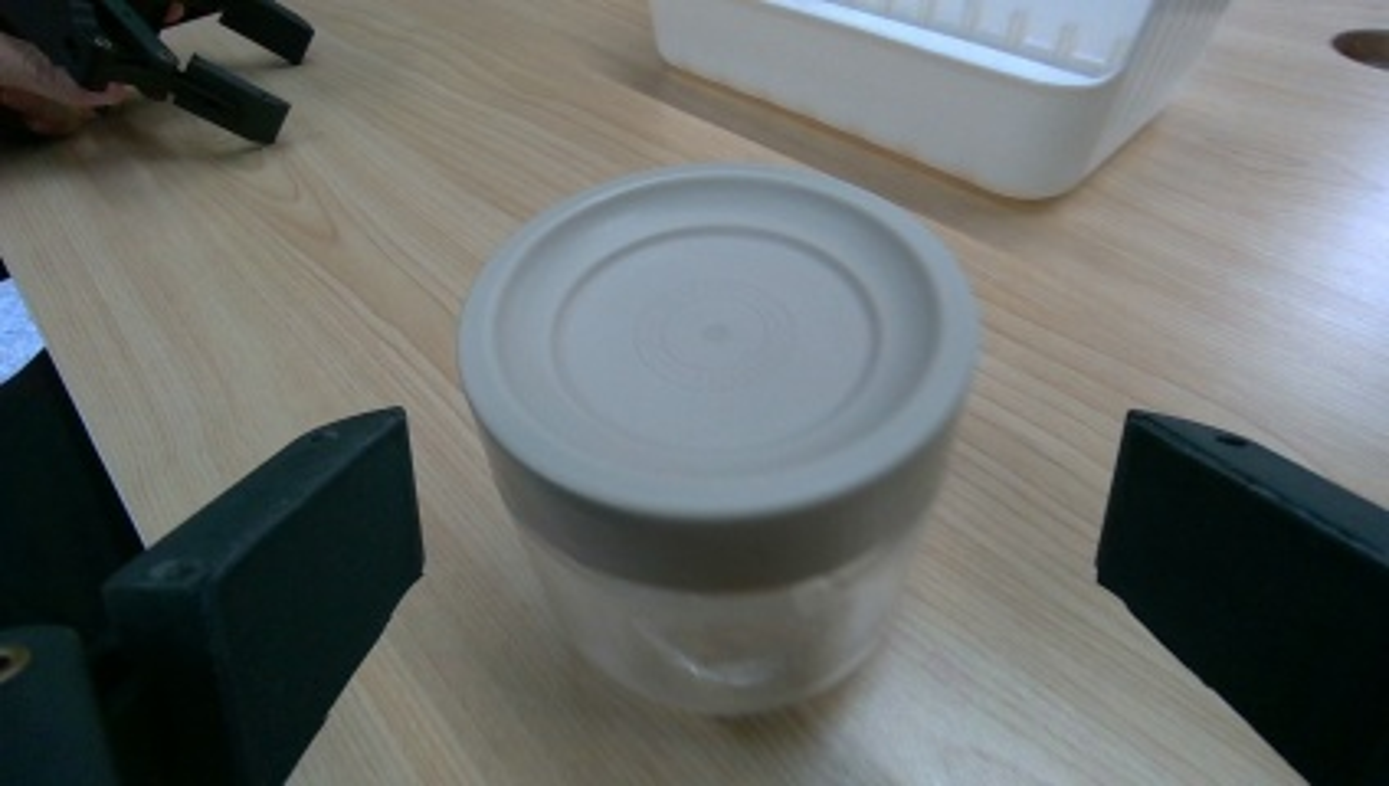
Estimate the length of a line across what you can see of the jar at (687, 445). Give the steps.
Real size ≈ 10.7 cm
Edges: (621, 684), (765, 170)
Size in pixels = √((765 - 621)² + (684 - 170)²) = 534 px
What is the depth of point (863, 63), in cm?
26.5
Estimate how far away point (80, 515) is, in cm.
20.0
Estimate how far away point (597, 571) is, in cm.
9.9
